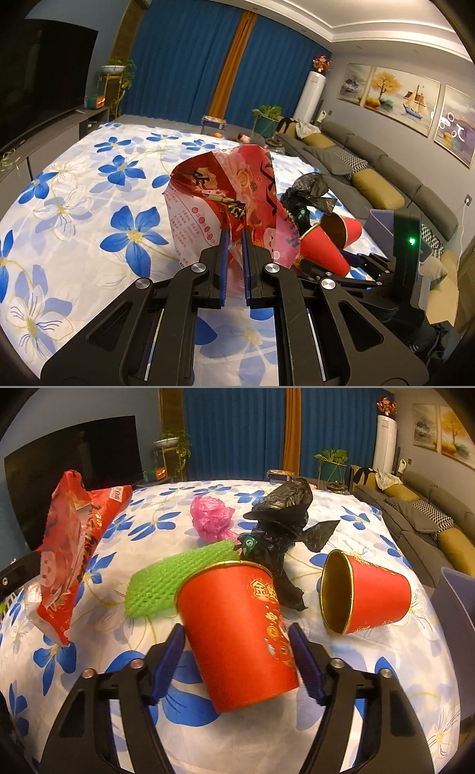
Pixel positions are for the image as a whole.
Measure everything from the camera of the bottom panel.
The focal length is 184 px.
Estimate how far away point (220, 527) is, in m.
0.224
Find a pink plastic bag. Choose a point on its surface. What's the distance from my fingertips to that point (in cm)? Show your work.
Where the fingertips would meet: at (237, 632), depth ≈ 12.9 cm
Pink plastic bag: at (212, 519), depth ≈ 21.5 cm
Ahead = object depth − fingertip depth = 21.5 − 12.9 = 8.6 cm
Right of the fingertips ≈ -3.0 cm
Down from the fingertips ≈ -11.4 cm
Total distance = √(ahead² + right² + down²) = √(8.6² + (-3.0)² + (-11.4)²) = 14.6 cm
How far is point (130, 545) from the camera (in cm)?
26.4
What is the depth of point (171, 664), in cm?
8.5
